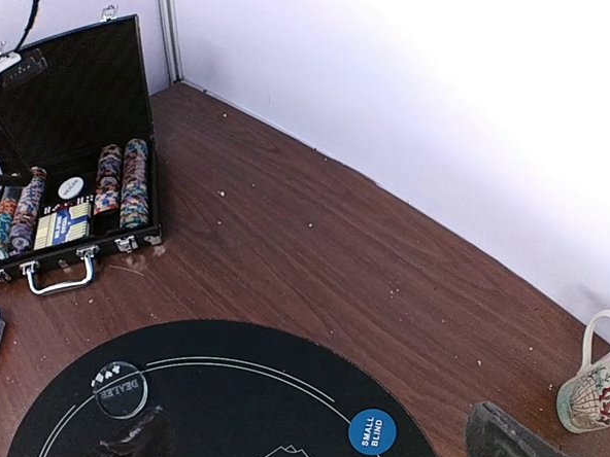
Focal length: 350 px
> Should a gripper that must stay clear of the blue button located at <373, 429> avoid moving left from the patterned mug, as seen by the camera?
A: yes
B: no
A: yes
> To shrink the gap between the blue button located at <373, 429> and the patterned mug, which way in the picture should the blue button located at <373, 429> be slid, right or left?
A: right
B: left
A: right
